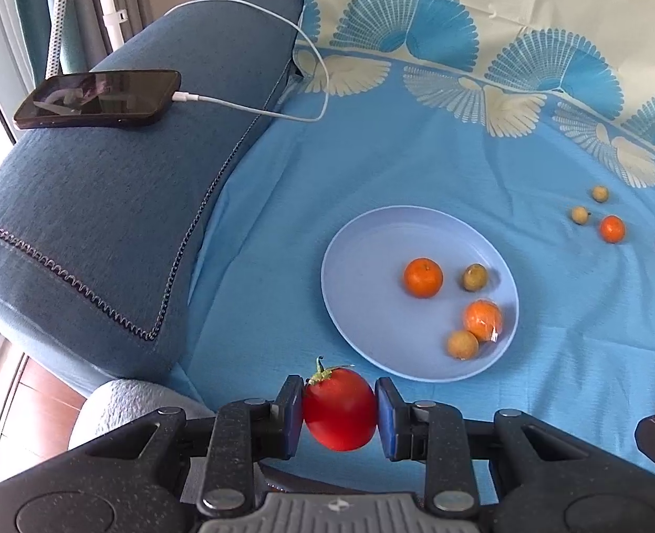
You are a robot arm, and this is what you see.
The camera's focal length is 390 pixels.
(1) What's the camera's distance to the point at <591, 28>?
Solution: Looks like 48.7 centimeters.
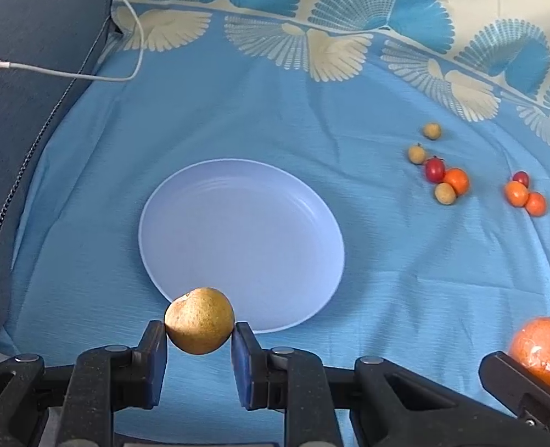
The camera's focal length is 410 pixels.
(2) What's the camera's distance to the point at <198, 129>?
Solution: Looks like 48.2 centimeters.
